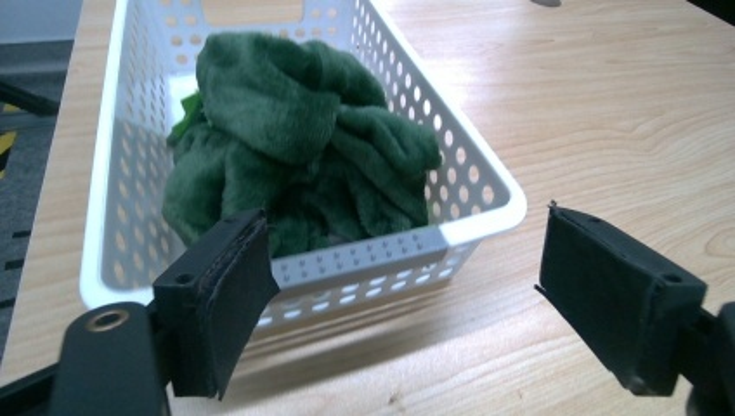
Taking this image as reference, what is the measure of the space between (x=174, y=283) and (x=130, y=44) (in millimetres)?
225

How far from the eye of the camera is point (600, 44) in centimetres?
44.2

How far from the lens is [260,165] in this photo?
17.4 centimetres

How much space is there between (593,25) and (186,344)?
57.9 cm

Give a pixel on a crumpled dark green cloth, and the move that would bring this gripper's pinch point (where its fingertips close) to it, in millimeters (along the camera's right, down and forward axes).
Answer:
[302, 148], offset (-39, -35, 59)

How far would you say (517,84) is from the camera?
1.202 feet

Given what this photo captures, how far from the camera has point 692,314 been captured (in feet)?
0.212

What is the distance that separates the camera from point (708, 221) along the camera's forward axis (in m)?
0.278

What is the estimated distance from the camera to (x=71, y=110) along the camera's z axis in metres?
0.278

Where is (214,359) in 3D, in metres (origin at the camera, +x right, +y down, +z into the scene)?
(-0.028, 0.027, 0.067)

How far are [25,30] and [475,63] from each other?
1.477 meters

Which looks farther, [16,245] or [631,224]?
[16,245]

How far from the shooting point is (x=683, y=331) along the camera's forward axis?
6.5 cm

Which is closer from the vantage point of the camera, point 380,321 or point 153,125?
point 380,321

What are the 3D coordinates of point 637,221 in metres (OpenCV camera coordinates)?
(0.194, 0.009, 0.270)

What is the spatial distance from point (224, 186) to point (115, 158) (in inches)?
1.82

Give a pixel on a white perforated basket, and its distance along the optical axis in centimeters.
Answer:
(486, 186), 18.5 centimeters

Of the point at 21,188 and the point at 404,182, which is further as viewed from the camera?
the point at 21,188

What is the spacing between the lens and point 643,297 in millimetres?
67
